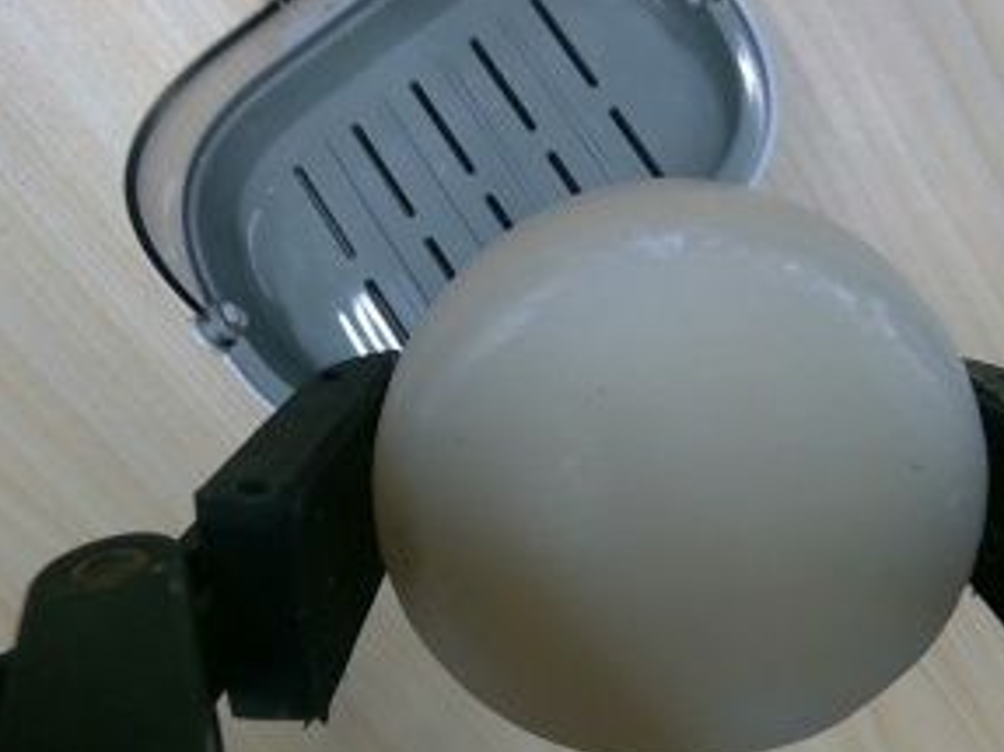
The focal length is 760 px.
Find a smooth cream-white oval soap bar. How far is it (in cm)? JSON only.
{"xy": [680, 470], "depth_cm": 7.5}
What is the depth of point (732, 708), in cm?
8.3
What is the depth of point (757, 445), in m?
0.074
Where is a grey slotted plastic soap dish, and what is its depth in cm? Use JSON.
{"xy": [477, 75], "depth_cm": 17.9}
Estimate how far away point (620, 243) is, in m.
0.072
